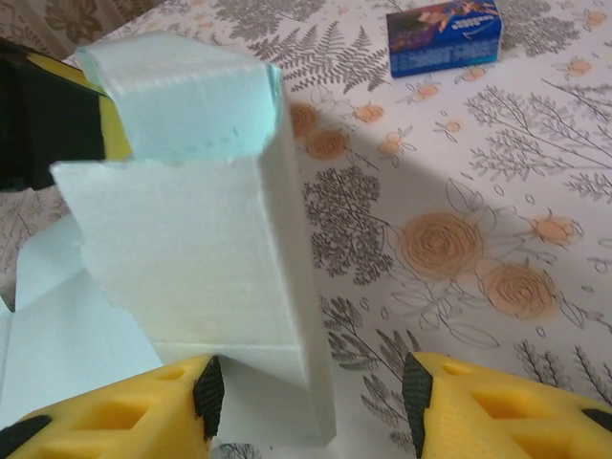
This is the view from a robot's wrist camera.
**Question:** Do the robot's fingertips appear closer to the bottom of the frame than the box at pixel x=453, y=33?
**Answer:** Yes

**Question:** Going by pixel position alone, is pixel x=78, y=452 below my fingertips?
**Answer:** Yes

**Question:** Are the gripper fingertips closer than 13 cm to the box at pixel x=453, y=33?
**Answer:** No

